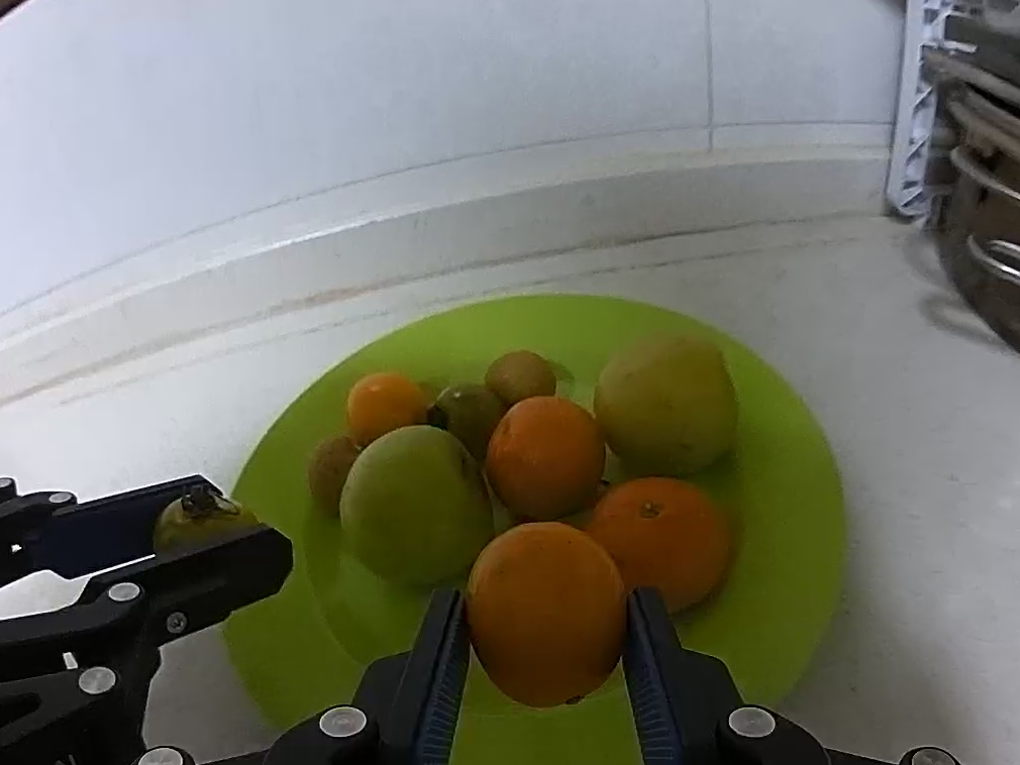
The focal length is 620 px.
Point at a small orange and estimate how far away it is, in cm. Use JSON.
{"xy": [544, 591], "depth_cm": 10.6}
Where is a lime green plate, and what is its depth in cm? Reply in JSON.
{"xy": [303, 647], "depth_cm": 18.0}
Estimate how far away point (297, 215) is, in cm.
32.4
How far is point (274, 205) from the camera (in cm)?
32.0
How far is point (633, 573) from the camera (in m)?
0.167
